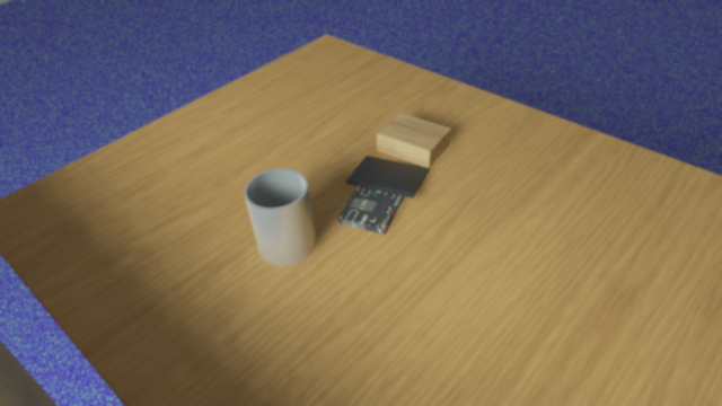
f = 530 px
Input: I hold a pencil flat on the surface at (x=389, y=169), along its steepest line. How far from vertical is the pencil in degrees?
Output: 82 degrees
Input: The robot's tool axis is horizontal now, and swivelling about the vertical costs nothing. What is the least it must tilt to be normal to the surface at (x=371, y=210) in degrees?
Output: 90 degrees
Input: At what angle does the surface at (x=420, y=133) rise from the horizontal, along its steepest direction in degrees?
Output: 0 degrees
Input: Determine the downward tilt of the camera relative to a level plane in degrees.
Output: 42 degrees
